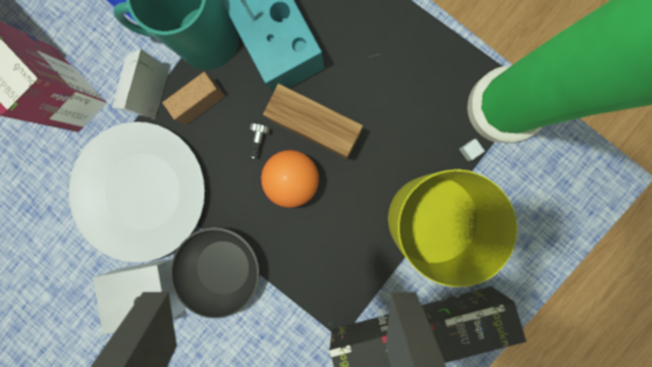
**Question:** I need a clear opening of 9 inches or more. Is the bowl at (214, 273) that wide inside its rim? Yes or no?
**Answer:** No.

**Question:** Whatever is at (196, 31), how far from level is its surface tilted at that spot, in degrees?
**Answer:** 90

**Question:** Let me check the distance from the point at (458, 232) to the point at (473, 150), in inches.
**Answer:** 4

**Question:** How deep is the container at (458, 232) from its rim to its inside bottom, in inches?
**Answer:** 4

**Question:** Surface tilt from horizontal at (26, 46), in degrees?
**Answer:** 90

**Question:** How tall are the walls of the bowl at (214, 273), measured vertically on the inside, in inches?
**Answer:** 1

